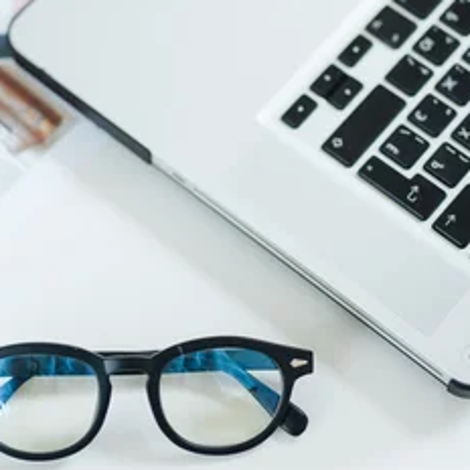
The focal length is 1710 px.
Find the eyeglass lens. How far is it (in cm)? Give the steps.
Position in the image: (221, 396)
Edge pixels: (161, 402), (282, 389)
Span in the image = sqrt((282 - 161)^2 + (402 - 389)^2) = 122 px
Actual span ≈ 4.7 cm
Distance from the camera = focal length * actual span / span in the image = 1710 * 4.7 / 122 = 65.9 cm
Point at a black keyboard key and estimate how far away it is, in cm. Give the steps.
Position in the image: (404, 189)
Edge pixels: (363, 167), (438, 207)
Span in the image = sqrt((438 - 363)^2 + (207 - 167)^2) = 85 px
Actual span ≈ 3.3 cm
Distance from the camera = focal length * actual span / span in the image = 1710 * 3.3 / 85 = 66.4 cm
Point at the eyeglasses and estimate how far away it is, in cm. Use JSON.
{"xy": [82, 396], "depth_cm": 66.0}
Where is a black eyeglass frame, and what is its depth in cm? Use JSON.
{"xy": [132, 369], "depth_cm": 65.1}
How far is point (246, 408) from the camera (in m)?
0.66
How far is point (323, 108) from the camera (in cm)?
67.6
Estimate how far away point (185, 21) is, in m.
0.70
